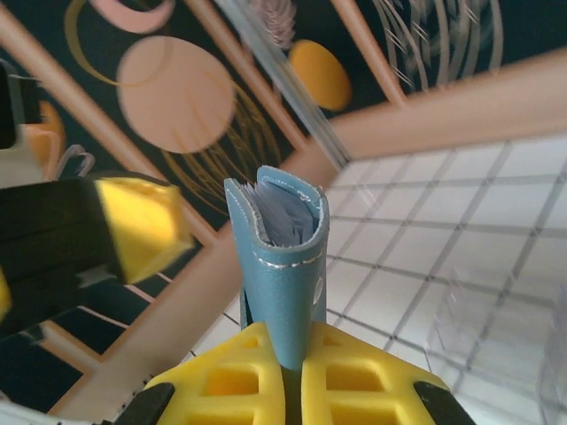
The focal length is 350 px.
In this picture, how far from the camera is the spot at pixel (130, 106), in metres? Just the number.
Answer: 0.721
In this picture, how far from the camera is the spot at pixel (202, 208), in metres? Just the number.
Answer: 0.810
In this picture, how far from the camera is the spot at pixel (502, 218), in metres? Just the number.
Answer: 0.486
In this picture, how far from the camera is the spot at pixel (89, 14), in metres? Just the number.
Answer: 0.674
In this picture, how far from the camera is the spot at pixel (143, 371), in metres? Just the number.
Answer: 0.750
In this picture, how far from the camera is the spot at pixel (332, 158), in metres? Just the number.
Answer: 0.997
